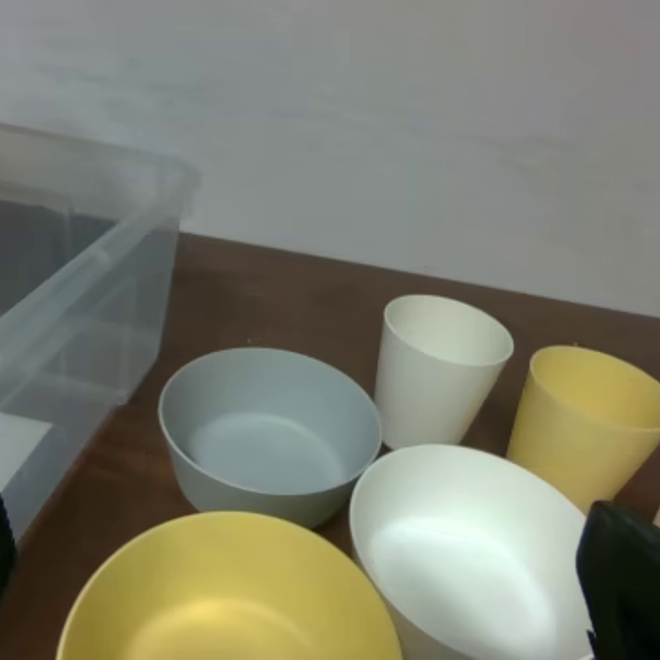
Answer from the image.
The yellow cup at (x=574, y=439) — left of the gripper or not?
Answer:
no
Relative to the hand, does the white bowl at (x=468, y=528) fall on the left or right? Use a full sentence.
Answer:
In this image, the white bowl at (x=468, y=528) sits on the gripper's right.
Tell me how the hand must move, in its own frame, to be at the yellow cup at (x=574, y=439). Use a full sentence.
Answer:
The hand-frame displacement from the fingertips to the yellow cup at (x=574, y=439) is 145 mm to the right, 105 mm down and 179 mm forward.
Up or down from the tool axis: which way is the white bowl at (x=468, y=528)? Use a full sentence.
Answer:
In the end effector's frame, the vertical direction toward the white bowl at (x=468, y=528) is down.
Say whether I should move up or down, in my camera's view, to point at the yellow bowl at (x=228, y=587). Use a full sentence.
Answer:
Going by the hand-eye camera, the hand must shift toward the yellow bowl at (x=228, y=587) down.
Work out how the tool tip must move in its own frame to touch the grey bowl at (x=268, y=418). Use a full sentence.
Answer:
In the end effector's own frame, reaching the grey bowl at (x=268, y=418) takes a move of 13 mm to the left, 140 mm down and 250 mm forward.
